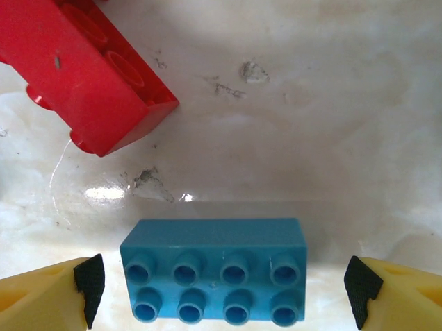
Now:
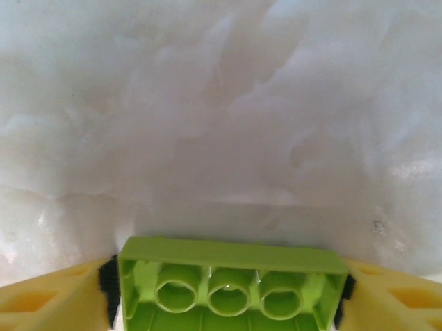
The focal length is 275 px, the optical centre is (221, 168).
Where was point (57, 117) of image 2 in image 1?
out of view
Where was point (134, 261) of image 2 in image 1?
moved
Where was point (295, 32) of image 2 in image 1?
out of view
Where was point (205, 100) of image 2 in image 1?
out of view
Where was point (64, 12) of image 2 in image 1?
out of view
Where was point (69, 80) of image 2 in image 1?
out of view
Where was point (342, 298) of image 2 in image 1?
on the gripper
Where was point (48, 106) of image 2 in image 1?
out of view
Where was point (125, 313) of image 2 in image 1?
moved
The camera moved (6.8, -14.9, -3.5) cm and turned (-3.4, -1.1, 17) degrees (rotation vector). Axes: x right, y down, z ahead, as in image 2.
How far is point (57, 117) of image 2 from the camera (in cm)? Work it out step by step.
Same point in image 1: out of view, so can't triangulate
Depth by eye ≈ 7.5 cm
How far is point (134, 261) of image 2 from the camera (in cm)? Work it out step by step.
Same point in image 1: it moved, so can't triangulate
Depth by eye ≈ 8.0 cm
